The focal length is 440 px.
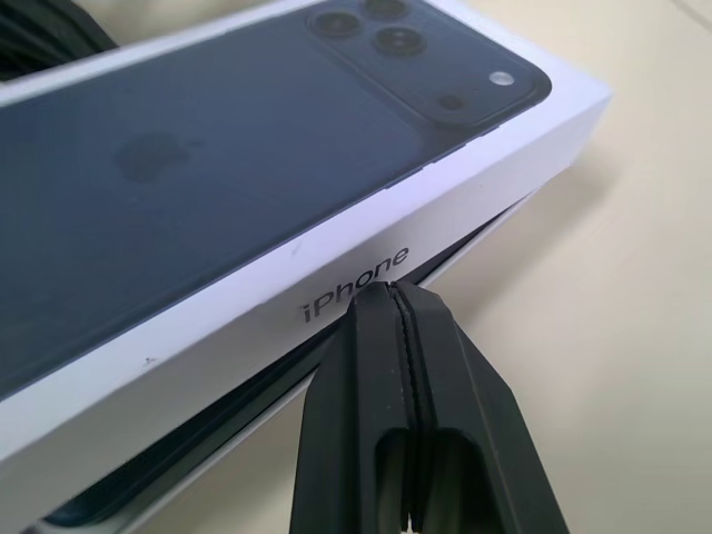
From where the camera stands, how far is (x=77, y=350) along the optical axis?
0.071m

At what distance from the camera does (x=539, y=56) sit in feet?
0.413

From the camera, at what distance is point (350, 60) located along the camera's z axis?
0.120m

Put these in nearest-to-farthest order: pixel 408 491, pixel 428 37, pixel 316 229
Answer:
pixel 408 491, pixel 316 229, pixel 428 37

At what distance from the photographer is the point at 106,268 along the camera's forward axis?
80 mm

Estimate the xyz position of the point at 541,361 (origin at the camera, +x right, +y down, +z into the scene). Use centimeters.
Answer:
(5.5, 2.7, 12.5)

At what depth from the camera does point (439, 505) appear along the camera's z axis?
0.202ft

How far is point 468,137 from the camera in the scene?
104 millimetres

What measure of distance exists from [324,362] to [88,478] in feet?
0.162

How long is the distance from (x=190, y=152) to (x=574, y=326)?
0.115 m

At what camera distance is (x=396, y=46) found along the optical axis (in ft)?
0.409

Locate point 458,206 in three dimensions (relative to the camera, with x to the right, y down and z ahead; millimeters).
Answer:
(25, -14, 102)

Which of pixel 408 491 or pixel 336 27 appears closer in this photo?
pixel 408 491

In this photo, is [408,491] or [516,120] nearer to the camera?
[408,491]

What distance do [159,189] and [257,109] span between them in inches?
1.27

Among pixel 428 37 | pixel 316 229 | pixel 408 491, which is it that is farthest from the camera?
pixel 428 37

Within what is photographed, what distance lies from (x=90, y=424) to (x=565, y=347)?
119 mm

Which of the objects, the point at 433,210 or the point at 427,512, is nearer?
the point at 427,512

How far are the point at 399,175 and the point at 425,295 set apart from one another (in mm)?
28

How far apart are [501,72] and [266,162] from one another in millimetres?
72

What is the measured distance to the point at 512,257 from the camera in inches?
5.38

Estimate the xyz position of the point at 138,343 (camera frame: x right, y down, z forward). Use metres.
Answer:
(-0.035, 0.013, 0.072)

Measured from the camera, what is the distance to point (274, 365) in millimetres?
101
